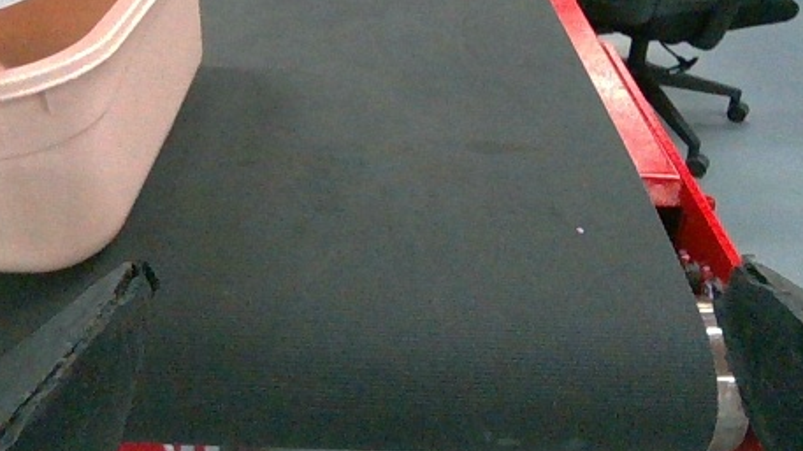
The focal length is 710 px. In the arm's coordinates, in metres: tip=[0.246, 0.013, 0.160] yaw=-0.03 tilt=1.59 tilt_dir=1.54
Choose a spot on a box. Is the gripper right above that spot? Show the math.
Box: at (7, 128)
Going straight down, the gripper lands: below the picture
Gap right in the picture ≈ -0.178 m
Gap up in the picture ≈ 0.201 m
Picture right, in the arm's axes = (cos(yaw), sin(yaw)) = (cos(-0.03), sin(-0.03)) = (1.000, -0.030)
Picture up, in the arm's axes = (-sin(yaw), cos(yaw)) = (0.030, 1.000)
Move = gap right · picture right + gap up · picture up = -0.178 · (1.000, -0.030) + 0.201 · (0.030, 1.000) = (-0.172, 0.206) m
Goal = tip + move = (0.246, 0.013) + (-0.172, 0.206) = (0.074, 0.219) m
Length of the move = √((-0.172)² + 0.206²) = 0.268 m
Lined up (within 0.02 m)? 0.268 ≥ 0.02, so no
